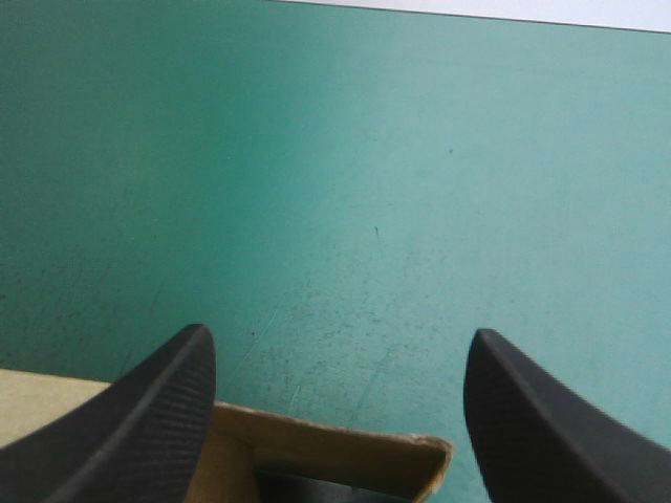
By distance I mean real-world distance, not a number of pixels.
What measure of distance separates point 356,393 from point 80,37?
418 millimetres

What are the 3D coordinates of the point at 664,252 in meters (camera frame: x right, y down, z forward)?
(0.227, 0.017, 0.360)

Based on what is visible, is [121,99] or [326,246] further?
[121,99]

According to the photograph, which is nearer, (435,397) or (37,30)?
(435,397)

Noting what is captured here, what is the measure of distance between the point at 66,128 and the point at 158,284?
7.01 inches

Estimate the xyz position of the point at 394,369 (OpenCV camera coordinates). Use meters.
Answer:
(0.041, 0.096, 0.348)

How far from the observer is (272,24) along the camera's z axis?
482mm

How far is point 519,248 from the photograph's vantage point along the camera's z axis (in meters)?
0.37

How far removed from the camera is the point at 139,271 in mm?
395

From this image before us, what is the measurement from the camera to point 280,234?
39.7cm

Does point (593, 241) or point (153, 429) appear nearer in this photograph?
point (153, 429)

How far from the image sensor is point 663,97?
409mm

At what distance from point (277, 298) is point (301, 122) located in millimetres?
153

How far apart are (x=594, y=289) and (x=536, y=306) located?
1.62 inches

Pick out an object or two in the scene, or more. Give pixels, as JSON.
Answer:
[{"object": "box", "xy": [347, 452]}]

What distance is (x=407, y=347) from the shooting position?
353 mm

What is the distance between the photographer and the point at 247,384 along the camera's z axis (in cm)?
35.4

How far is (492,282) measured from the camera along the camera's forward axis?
36.5 centimetres
